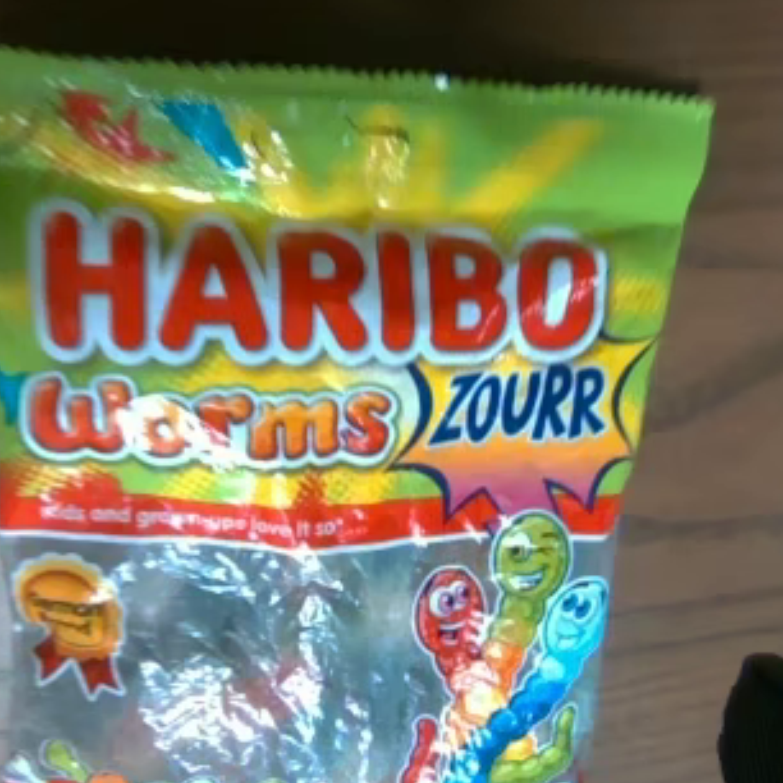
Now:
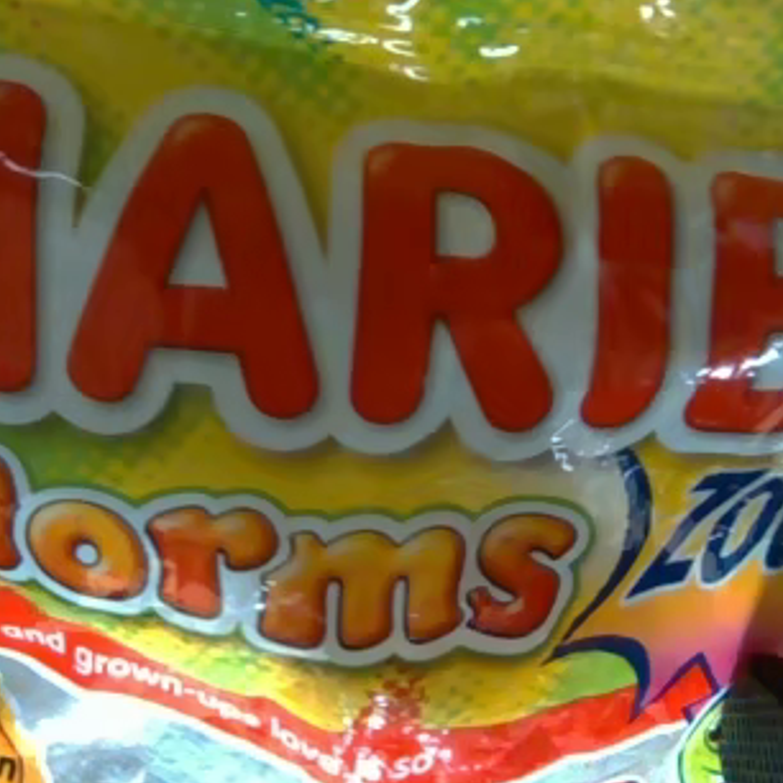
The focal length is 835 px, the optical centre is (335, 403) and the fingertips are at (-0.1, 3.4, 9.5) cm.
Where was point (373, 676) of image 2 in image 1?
[301, 474]
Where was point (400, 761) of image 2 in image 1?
[318, 524]
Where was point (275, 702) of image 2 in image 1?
[254, 504]
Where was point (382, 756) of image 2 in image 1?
[309, 521]
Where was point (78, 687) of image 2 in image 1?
[139, 537]
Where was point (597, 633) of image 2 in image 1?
[414, 461]
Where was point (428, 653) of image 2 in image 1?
[325, 462]
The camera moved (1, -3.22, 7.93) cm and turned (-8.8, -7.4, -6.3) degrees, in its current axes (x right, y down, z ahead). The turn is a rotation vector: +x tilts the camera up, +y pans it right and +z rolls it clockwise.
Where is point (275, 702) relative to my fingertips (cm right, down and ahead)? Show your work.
In image 1: (254, 504)
Lens distortion: small
With the camera's turn undone = (254, 504) rotated by (8.8, 7.4, 6.3) degrees = (359, 372)
Disparity in y = 372 - 702 = -330 px
Pixels from centre = 372 - 403 = -31 px
Depth = (focal length * move down - pixels from centre * move ahead) / disparity = (835 * (-3.22) - (-31) * 7.93) / (-330) = (-2688.7 - (-245.83)) / (-330) = -2442.87 / (-330) = 7.4 cm
Right of the camera = (x - centre x) * depth / focal length = (275 - 335) * 7.4 / 835 = -0.5 cm
Down from the camera = (y - centre y) * depth / focal length = (702 - 403) * 7.4 / 835 = 2.6 cm
From the fingertips = (right, down, depth) - fingertips = (-0.5, 2.6, 7.4) - (-0.1, 3.4, 9.5) = (-0.4, -0.8, -2.1) cm
Between the fingers? maybe
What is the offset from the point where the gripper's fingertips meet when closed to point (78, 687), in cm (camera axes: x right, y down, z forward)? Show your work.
In image 1: (139, 537)
Lens distortion: small
With the camera's turn undone = (139, 537) rotated by (8.8, 7.4, 6.3) degrees = (245, 391)
Disparity in y = 391 - 687 = -296 px
Pixels from centre = 391 - 403 = -12 px
Depth = (focal length * move down - pixels from centre * move ahead) / disparity = (835 * (-3.22) - (-12) * 7.93) / (-296) = (-2688.7 - (-95.16)) / (-296) = -2593.54 / (-296) = 8.8 cm
Right of the camera = (x - centre x) * depth / focal length = (78 - 335) * 8.8 / 835 = -2.7 cm
Down from the camera = (y - centre y) * depth / focal length = (687 - 403) * 8.8 / 835 = 3.0 cm
From the fingertips = (right, down, depth) - fingertips = (-2.7, 3.0, 8.8) - (-0.1, 3.4, 9.5) = (-2.6, -0.4, -0.7) cm
Between the fingers? maybe
